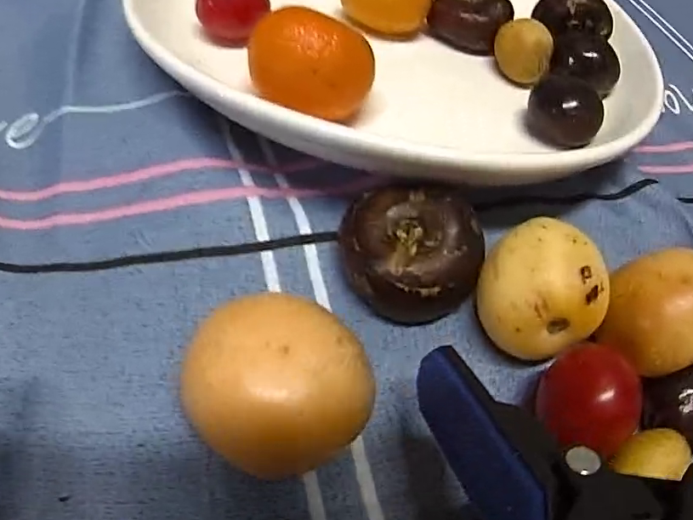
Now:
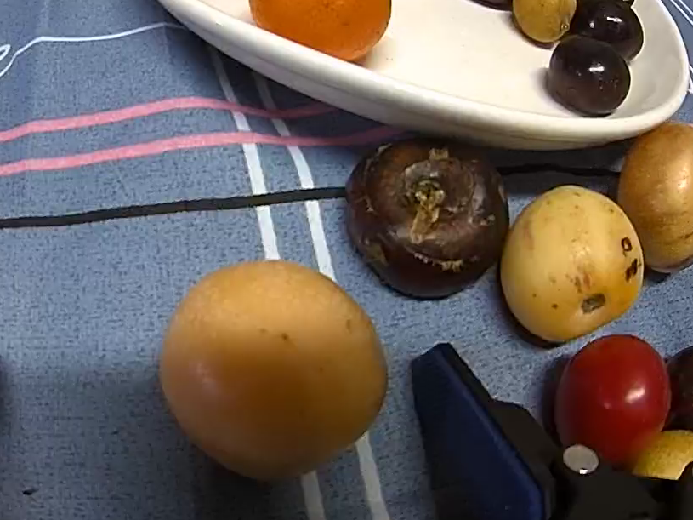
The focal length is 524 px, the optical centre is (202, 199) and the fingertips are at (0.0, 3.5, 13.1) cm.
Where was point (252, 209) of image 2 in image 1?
[257, 254]
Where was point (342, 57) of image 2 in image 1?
[329, 118]
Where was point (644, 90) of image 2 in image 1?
[620, 118]
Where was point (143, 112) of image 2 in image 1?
[160, 172]
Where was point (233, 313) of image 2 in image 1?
[240, 332]
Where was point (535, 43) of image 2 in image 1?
[515, 85]
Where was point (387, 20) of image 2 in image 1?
[371, 79]
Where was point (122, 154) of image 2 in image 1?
[142, 209]
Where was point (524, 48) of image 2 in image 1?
[504, 91]
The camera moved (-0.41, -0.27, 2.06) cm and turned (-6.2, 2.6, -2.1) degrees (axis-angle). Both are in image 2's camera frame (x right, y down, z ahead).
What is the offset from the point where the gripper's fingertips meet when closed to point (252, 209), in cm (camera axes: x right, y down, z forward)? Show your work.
Same point in image 1: (257, 254)
Lens distortion: small
With the camera's turn undone = (257, 254) rotated by (6.2, -2.6, 2.1) degrees = (232, 199)
Parallax in x = 232 − 252 = -20 px
Pixels from centre = 232 − 202 = 30 px
Depth = (focal length × move right − pixels from centre × move ahead) ÷ parallax = (524 × (-0.41) − 30 × 2.06) ÷ (-20) = (-214.84 − 61.8) ÷ (-20) = -276.64 ÷ (-20) = 13.8 cm
Right of the camera = (x − centre x) × depth ÷ focal length = (252 − 202) × 13.8 ÷ 524 = 1.3 cm
Down from the camera = (y − centre y) × depth ÷ focal length = (209 − 199) × 13.8 ÷ 524 = 0.3 cm
Offset = (right, down, depth) − fingertips = (1.3, 0.3, 13.8) − (0.0, 3.5, 13.1) = (1.3, -3.2, 0.7) cm
Between the fingers? no
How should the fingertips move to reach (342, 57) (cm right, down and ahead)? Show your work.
Same point in image 1: (329, 118)
Lens distortion: small
With the camera's turn undone = (329, 118) rotated by (6.2, -2.6, 2.1) degrees = (311, 64)
Parallax in x = 311 − 342 = -31 px
Pixels from centre = 311 − 202 = 109 px
Depth = (focal length × move right − pixels from centre × move ahead) ÷ parallax = (524 × (-0.41) − 109 × 2.06) ÷ (-31) = (-214.84 − 224.54) ÷ (-31) = -439.38 ÷ (-31) = 14.2 cm
Right of the camera ≈ 4.0 cm
Down from the camera ≈ -4.1 cm
Offset = (right, down, depth) − fingertips = (4.0, -4.1, 14.2) − (0.0, 3.5, 13.1) = (4.0, -7.6, 1.1) cm
Between the fingers? no
